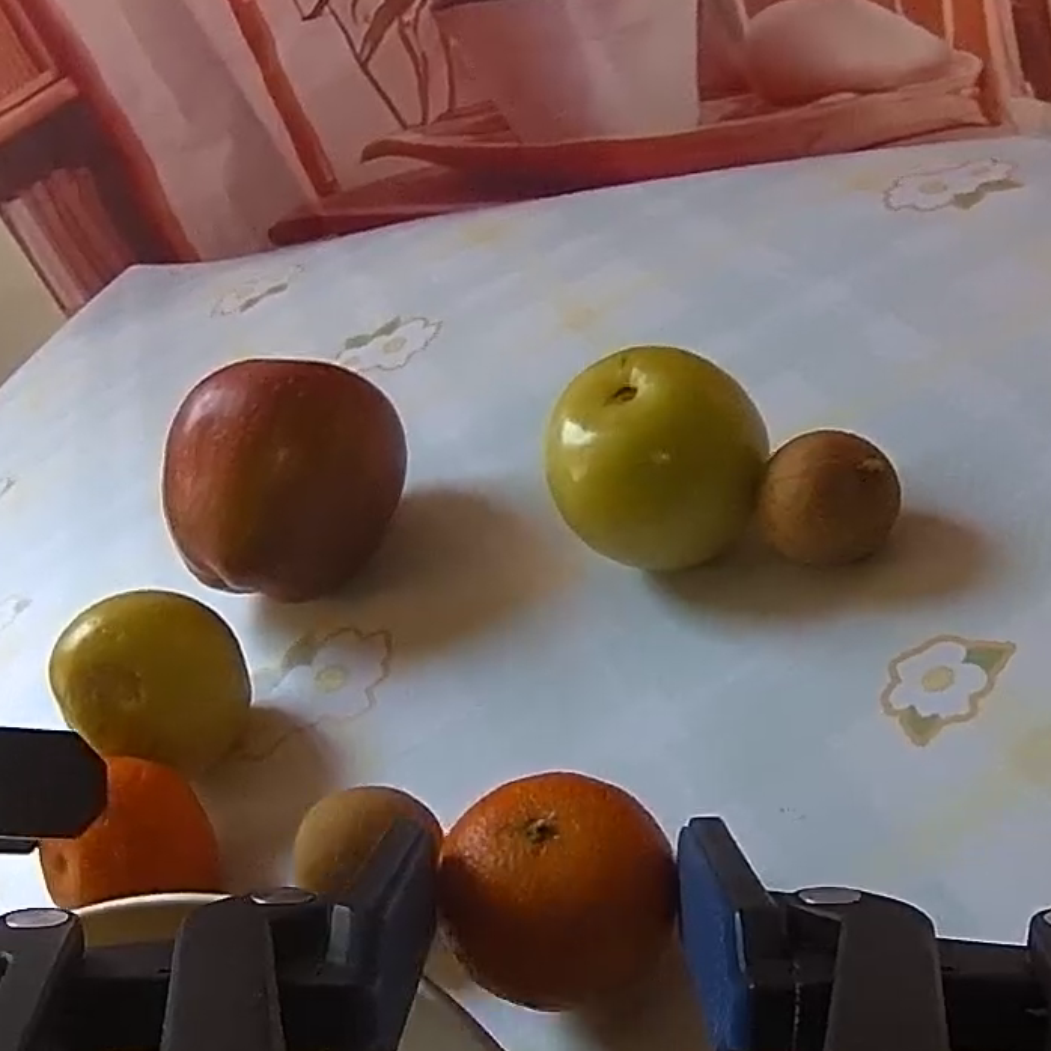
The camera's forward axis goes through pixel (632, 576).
With axes x right, y forward, z up, give the vector in cm that goes from the camera to the red apple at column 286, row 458. -> (-6.4, 25.7, 2.9)
